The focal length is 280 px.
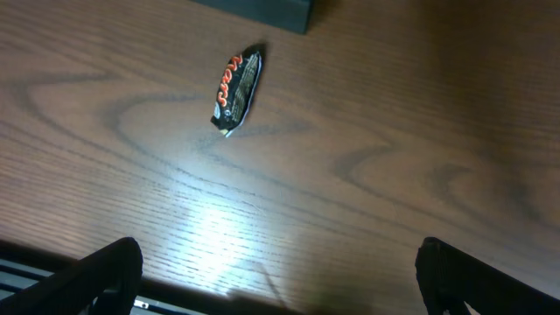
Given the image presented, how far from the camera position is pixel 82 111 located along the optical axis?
0.281 m

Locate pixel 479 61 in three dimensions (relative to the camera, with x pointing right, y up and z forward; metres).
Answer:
(0.188, 0.088, 0.261)

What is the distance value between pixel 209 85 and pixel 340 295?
0.828 feet

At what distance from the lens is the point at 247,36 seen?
26.7 cm

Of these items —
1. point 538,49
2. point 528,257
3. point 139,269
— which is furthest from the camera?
point 528,257

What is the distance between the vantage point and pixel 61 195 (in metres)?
0.294

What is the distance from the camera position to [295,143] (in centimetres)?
27.8

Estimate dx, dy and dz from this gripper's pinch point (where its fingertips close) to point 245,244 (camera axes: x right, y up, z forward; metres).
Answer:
(-0.033, -0.056, 0.198)

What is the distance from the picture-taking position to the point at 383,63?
265 mm

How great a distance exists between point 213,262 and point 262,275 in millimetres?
54

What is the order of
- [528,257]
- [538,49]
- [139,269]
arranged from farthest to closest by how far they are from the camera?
[528,257]
[538,49]
[139,269]

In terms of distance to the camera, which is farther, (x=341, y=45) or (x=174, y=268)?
(x=174, y=268)

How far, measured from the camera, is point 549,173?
27.2 cm

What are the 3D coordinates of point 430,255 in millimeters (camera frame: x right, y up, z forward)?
(48, -31, 89)

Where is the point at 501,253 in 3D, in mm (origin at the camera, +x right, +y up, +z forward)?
(226, -98, 283)

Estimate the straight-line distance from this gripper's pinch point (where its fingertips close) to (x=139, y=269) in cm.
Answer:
4.7

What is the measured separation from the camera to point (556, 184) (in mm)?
273

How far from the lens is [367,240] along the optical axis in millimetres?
287

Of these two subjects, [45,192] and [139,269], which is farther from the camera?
[45,192]

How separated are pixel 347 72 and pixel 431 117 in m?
0.091

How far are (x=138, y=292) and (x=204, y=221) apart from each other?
0.103 metres

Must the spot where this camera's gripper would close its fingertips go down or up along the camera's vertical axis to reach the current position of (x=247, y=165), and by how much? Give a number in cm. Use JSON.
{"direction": "up", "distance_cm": 2.5}

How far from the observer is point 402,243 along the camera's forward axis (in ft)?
0.939

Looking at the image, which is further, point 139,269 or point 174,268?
point 174,268

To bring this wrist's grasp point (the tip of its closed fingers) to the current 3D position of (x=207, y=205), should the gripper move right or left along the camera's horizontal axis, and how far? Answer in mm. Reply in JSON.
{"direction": "left", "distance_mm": 71}

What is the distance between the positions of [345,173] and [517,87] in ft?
0.586

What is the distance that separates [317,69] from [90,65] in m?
0.221
